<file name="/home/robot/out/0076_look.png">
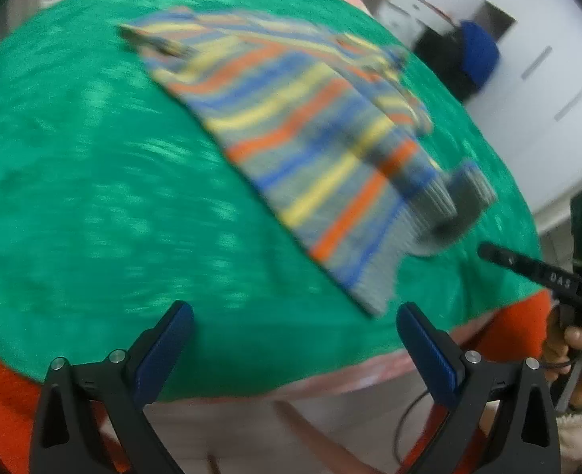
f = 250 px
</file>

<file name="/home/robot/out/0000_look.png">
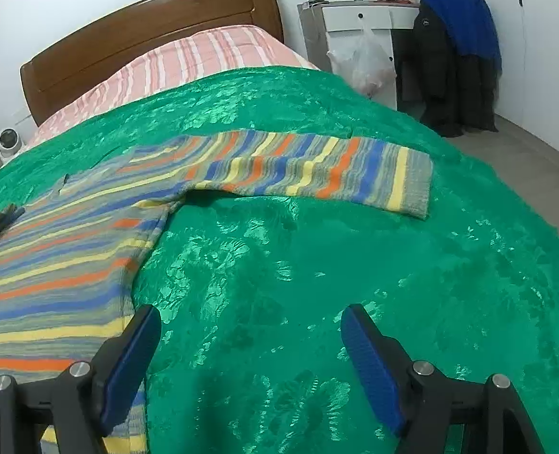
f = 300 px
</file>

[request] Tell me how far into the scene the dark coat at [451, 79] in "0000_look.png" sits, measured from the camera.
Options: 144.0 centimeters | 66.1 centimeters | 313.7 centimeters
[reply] 144.0 centimeters
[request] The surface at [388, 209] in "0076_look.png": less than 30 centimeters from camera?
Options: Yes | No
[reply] Yes
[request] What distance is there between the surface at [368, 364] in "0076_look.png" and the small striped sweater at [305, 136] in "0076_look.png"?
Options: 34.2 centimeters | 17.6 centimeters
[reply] 17.6 centimeters
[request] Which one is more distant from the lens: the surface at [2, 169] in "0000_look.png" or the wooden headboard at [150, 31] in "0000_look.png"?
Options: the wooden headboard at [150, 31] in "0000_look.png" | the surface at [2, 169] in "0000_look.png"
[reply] the wooden headboard at [150, 31] in "0000_look.png"
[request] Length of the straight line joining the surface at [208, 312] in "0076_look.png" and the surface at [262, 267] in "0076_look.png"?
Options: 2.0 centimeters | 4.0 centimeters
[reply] 4.0 centimeters
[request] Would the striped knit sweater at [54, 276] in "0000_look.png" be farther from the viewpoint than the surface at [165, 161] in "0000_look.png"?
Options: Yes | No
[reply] No
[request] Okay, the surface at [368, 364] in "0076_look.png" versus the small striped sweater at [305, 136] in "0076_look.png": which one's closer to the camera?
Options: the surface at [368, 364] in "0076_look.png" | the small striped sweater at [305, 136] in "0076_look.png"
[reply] the surface at [368, 364] in "0076_look.png"
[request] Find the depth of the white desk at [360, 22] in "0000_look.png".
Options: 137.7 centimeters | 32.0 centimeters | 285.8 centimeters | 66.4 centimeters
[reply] 137.7 centimeters
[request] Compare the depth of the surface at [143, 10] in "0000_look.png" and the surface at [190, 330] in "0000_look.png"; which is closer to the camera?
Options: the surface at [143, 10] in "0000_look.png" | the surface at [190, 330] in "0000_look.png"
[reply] the surface at [190, 330] in "0000_look.png"
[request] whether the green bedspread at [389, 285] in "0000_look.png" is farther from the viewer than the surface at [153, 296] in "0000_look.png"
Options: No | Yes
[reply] No
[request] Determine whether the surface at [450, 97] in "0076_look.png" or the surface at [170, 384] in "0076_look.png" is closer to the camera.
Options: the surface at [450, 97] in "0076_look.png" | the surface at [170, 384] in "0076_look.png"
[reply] the surface at [170, 384] in "0076_look.png"
